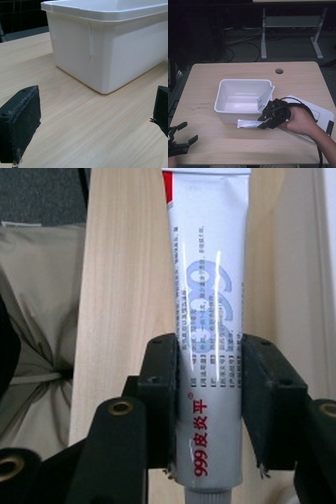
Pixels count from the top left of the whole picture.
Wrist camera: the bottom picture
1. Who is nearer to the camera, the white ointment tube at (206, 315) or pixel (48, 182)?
white ointment tube at (206, 315)
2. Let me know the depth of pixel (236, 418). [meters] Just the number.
0.092
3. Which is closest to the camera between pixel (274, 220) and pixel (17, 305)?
pixel (274, 220)
